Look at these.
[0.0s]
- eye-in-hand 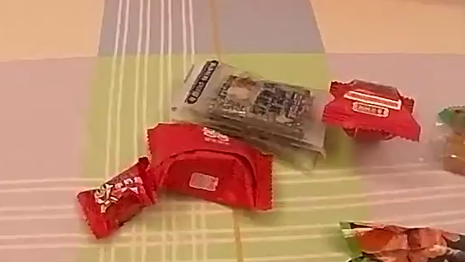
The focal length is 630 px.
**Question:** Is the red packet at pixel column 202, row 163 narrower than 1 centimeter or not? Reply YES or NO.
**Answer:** NO

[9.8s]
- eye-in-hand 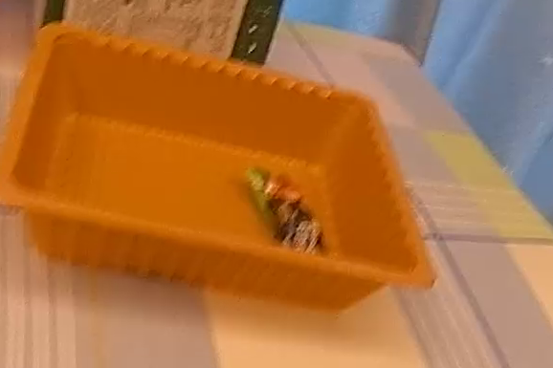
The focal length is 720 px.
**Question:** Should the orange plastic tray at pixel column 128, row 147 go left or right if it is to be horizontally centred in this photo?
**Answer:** right

